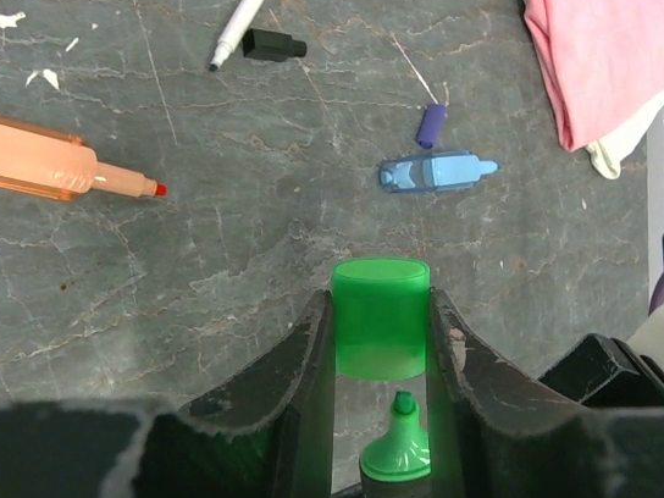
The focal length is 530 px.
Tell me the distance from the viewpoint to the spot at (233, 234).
27.2 centimeters.

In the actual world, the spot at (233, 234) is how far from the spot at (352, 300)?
14.7 centimeters.

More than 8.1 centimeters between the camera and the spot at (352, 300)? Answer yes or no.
Yes.

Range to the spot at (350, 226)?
31.5 centimeters.

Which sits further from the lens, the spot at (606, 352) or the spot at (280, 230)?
The spot at (280, 230).

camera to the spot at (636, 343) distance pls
19.0 centimeters.

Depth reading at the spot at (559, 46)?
41.6 centimeters.

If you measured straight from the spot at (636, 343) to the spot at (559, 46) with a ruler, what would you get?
31.3 centimeters.

